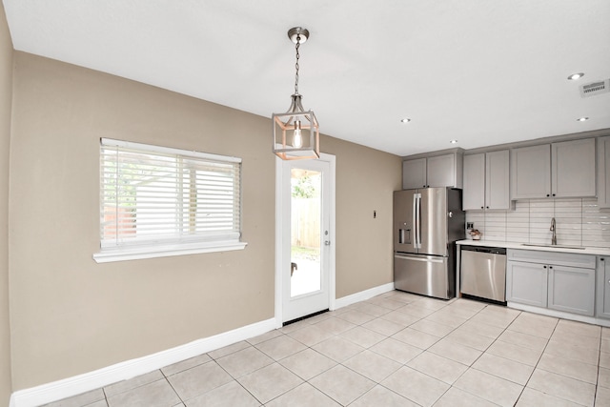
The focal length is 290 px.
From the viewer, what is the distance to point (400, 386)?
2.33 meters

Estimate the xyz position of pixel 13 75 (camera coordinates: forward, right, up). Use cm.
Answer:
(196, -197, 87)

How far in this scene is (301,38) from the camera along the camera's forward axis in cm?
178

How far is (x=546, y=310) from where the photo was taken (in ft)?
12.9

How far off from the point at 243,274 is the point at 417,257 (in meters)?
3.12

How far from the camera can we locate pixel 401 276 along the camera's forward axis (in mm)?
5078

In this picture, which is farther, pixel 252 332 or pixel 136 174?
pixel 252 332

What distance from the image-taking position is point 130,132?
2420mm

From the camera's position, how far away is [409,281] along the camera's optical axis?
16.3ft

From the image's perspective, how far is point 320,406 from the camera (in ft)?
6.86

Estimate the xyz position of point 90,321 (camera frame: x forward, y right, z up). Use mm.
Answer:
(2225, -1654, -909)

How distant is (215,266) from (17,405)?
1.60m

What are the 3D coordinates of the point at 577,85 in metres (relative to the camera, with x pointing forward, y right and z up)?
(2.45, 2.30, 1.00)

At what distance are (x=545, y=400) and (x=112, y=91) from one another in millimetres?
4123

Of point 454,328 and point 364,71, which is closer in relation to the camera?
point 364,71

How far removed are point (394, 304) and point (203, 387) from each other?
118 inches

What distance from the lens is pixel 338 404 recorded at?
2111 mm

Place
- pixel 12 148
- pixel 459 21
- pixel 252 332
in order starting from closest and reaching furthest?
pixel 459 21, pixel 12 148, pixel 252 332

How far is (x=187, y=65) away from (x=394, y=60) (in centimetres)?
154

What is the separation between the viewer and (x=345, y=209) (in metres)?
4.31

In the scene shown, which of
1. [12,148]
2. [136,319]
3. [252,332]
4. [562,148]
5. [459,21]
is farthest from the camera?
[562,148]

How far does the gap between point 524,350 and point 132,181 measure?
13.4 feet

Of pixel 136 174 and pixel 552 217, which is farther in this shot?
pixel 552 217
